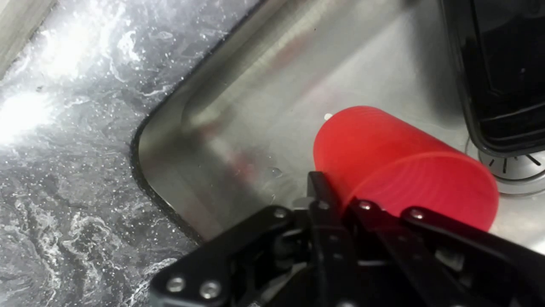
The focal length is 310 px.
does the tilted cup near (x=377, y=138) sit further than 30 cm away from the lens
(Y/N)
N
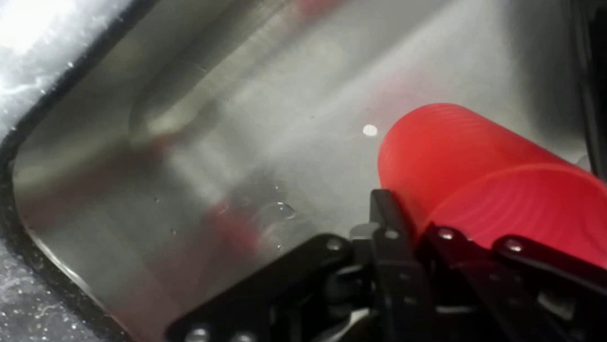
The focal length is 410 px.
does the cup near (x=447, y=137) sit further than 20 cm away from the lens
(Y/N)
N
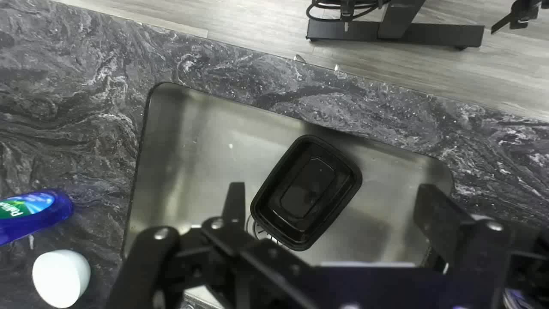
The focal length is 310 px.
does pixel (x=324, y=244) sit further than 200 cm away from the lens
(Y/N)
N
